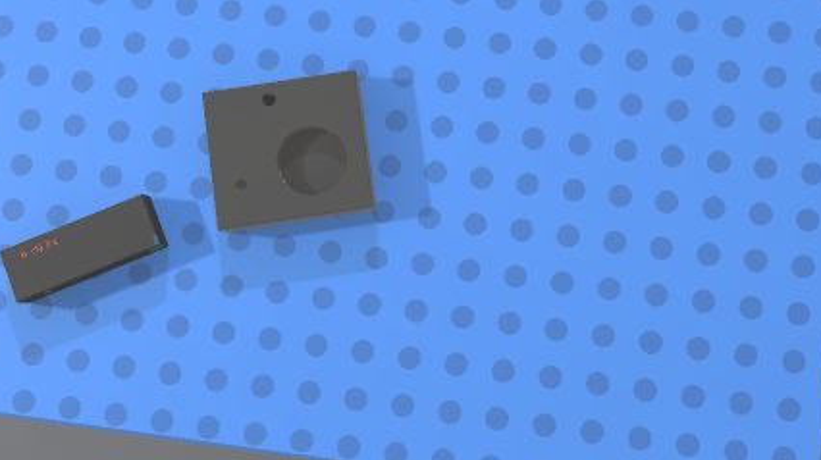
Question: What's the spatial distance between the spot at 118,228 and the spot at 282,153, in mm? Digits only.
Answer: 95

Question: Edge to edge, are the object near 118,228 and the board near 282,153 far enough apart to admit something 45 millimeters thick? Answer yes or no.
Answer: No.

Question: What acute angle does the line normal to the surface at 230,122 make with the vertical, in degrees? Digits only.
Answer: 0

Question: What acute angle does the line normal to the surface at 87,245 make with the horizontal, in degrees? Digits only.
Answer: 90

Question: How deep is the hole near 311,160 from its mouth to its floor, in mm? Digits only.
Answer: 7

